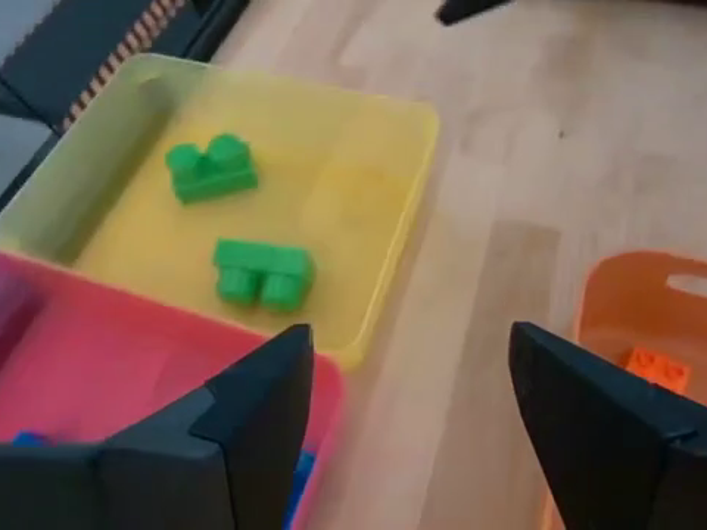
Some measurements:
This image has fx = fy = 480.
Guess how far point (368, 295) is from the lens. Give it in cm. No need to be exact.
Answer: 33 centimeters.
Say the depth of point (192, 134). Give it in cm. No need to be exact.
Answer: 41 centimeters.
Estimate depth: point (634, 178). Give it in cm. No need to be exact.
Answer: 35 centimeters.
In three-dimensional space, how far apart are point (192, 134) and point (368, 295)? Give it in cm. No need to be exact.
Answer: 22 centimeters.
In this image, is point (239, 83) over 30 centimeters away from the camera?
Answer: Yes.
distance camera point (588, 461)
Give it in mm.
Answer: 74 millimeters.
